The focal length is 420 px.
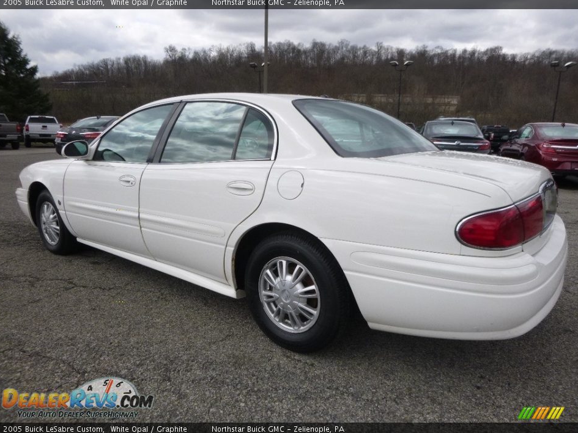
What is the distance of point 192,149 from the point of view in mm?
2901

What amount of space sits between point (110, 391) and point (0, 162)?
1490cm

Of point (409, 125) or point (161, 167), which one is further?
point (409, 125)

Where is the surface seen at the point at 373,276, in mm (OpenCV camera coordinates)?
(411, 292, 2035)

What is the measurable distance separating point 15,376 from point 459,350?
2448 mm

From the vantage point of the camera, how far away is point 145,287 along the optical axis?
3.39 meters

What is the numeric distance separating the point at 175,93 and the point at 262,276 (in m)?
40.6

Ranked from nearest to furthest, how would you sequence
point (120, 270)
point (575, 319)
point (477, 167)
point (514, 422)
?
point (514, 422), point (477, 167), point (575, 319), point (120, 270)

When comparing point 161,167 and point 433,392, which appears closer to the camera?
point 433,392

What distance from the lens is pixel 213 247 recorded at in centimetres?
265

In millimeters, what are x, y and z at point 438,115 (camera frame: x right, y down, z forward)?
(15645, -10582, 43785)

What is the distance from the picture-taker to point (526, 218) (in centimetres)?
194

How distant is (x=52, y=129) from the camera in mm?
22474

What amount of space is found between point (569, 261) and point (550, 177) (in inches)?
80.2

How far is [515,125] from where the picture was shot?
49.2m

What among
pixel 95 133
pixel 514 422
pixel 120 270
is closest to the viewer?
pixel 514 422

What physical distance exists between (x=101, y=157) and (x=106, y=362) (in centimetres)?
191

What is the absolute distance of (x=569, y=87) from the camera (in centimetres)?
5379

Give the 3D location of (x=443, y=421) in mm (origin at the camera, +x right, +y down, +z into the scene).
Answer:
(692, 920, 1872)

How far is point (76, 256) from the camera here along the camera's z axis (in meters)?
4.16

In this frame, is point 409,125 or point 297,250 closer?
point 297,250

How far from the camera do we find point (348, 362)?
7.66ft

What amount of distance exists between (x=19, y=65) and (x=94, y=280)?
3838 cm
